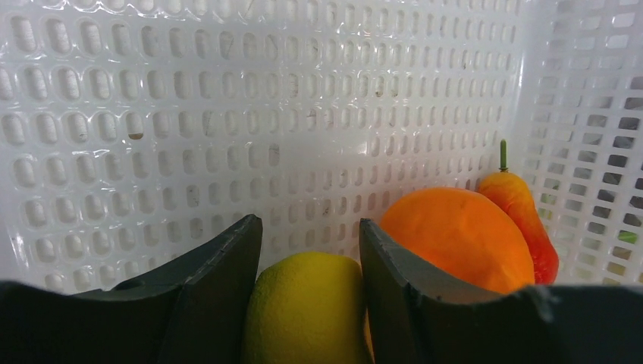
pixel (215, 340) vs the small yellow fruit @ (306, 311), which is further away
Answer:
The small yellow fruit @ (306, 311).
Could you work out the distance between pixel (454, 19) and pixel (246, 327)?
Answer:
18.7 cm.
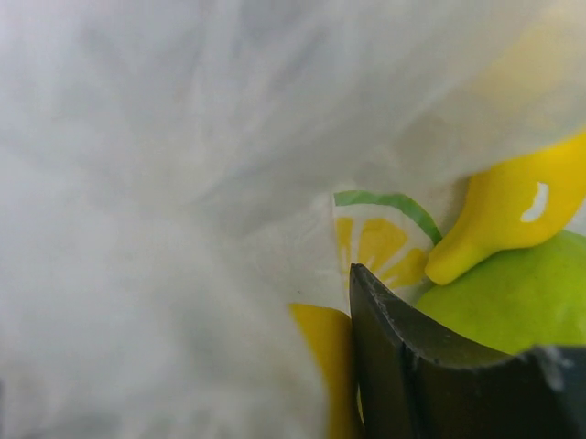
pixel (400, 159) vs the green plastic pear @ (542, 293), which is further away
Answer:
Pixel (400, 159).
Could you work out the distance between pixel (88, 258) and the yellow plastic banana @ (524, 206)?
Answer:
16.6 cm.
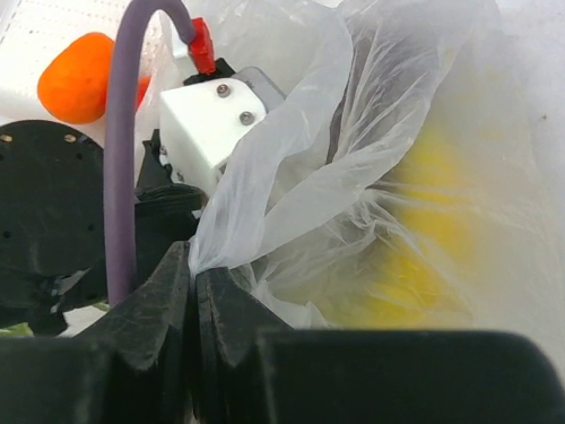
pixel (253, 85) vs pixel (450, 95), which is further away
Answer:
Pixel (450, 95).
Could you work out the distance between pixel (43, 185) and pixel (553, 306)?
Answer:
32.5 cm.
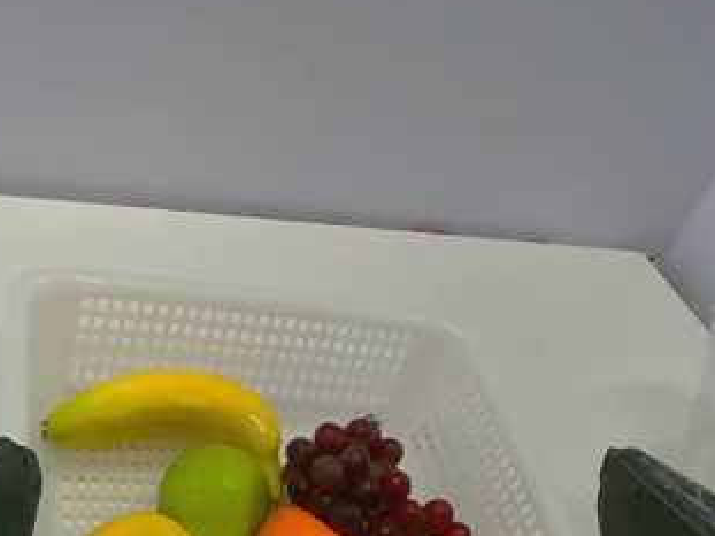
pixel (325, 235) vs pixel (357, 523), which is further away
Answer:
Pixel (325, 235).
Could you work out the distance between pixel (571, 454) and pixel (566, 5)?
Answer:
42.3 cm.
